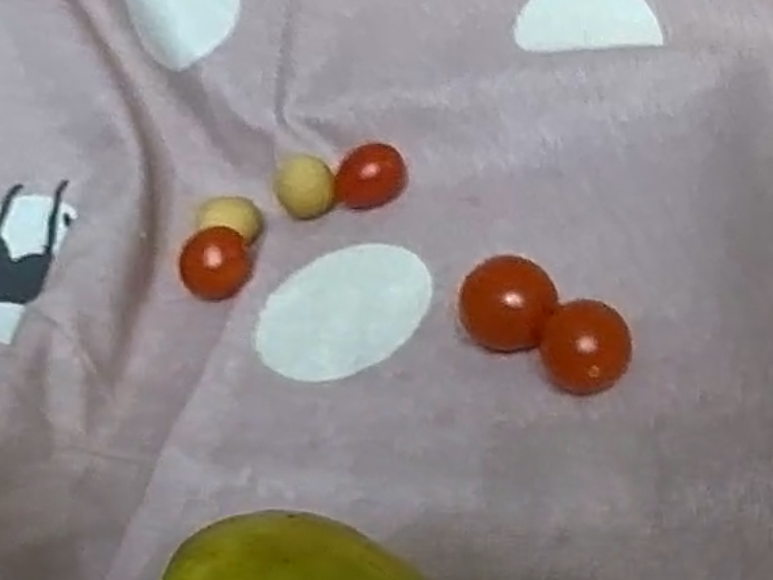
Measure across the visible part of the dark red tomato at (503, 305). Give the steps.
Actual size ≈ 3.1 cm
Edge pixels: (483, 347), (527, 258)
Size in the image = √((527 - 483)² + (347 - 258)²) = 99 px
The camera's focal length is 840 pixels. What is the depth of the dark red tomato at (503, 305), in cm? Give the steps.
Depth = focal length × actual size / size in the image = 840 × 3.1 / 99 = 26.3 cm
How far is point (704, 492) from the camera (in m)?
0.197
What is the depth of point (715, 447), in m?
0.203
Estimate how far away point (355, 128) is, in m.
0.353
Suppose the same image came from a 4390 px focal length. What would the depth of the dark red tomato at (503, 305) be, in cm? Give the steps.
Depth = focal length × actual size / size in the image = 4390 × 3.1 / 99 = 137.5 cm
